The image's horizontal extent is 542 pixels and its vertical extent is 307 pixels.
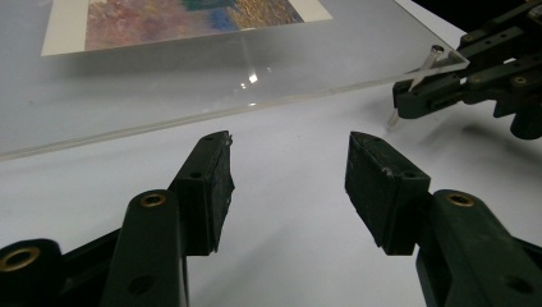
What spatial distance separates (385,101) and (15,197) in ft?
0.885

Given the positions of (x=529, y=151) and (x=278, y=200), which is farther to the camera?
(x=529, y=151)

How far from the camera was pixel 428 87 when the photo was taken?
19.3 centimetres

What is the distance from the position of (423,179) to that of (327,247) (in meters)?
0.092

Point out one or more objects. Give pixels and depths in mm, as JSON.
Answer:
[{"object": "corner standoff pin", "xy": [430, 63], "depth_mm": 196}]

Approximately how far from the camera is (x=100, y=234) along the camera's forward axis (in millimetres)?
127

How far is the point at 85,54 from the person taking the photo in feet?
0.648

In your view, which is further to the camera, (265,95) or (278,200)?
(265,95)

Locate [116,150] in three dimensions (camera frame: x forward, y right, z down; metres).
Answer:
(0.156, -0.087, -0.002)

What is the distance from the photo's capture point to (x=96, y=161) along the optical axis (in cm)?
14.9

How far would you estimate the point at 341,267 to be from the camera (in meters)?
0.147

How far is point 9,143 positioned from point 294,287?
0.535 ft

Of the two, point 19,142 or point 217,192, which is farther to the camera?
point 19,142

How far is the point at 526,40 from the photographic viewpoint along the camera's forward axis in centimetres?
19.4

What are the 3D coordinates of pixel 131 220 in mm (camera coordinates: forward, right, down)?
(63, -32, 15)

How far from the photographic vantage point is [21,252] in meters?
0.057

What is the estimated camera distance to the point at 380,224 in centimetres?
8.1

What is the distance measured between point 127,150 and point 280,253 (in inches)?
4.07
